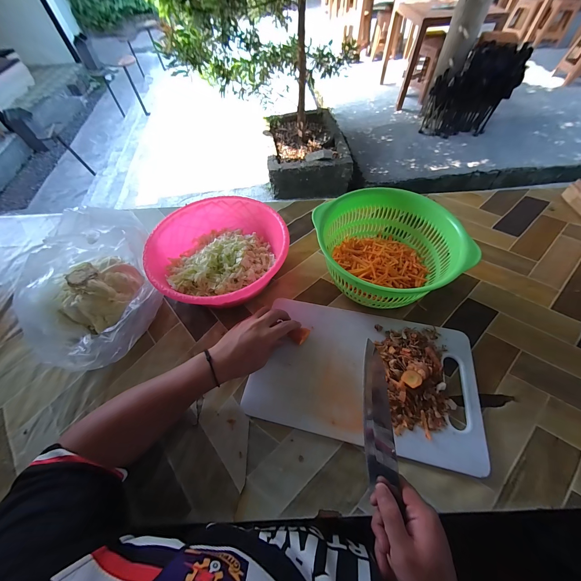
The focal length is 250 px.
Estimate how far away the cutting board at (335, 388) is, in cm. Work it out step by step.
Opposite edges: (243, 392), (490, 460)
Real size ~ 39.1 cm
Size in the image = sqrt((490 - 243)**2 + (460 - 392)**2) = 256 px
Depth = focal length * real size / size in the image = 250 * 39.1 / 256 = 38.2 cm
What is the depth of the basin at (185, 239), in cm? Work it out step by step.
Opposite edges: (143, 251), (288, 251)
Real size ~ 27.3 cm
Size in the image = 288 - 143 = 145 px
Depth = focal length * real size / size in the image = 250 * 27.3 / 145 = 47.1 cm
